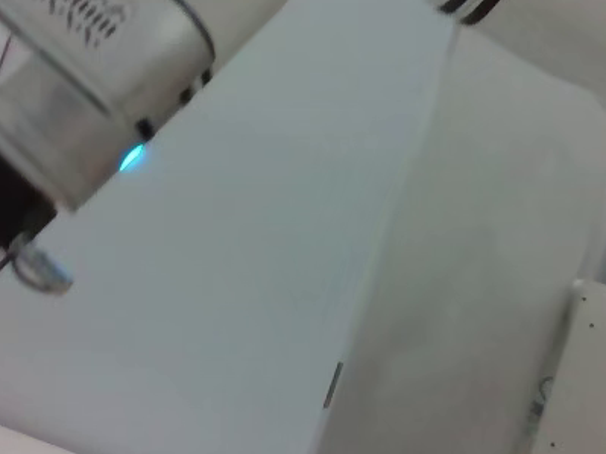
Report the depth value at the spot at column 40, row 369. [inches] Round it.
34 inches.
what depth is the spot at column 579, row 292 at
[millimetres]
1918 millimetres.
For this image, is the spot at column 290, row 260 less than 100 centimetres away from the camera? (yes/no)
Yes.
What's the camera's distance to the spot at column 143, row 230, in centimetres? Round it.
86 centimetres.
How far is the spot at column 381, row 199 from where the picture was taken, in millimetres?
844 millimetres.
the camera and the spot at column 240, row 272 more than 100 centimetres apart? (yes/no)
No.
